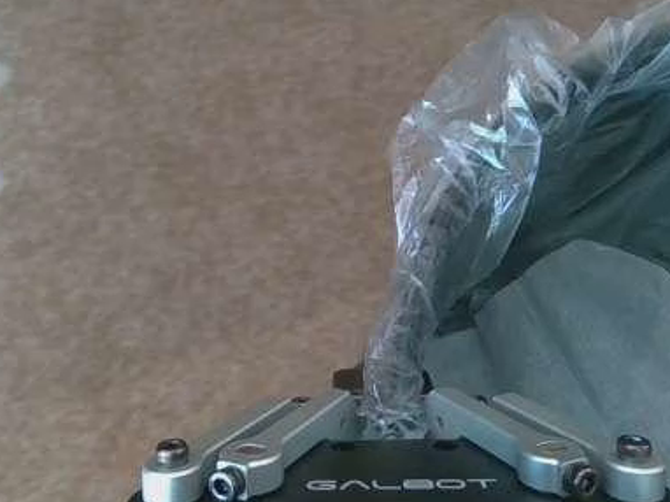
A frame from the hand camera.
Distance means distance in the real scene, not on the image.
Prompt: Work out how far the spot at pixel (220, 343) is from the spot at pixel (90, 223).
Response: 12.9 cm

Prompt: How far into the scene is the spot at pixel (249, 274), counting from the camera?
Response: 50.2 cm

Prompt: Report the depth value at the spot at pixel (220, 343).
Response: 47.8 cm

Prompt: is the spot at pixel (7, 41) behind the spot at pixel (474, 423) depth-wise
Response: yes

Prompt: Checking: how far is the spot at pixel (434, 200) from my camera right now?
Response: 17.7 cm

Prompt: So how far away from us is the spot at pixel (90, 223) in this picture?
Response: 49.7 cm

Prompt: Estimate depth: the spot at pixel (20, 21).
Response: 55.8 cm

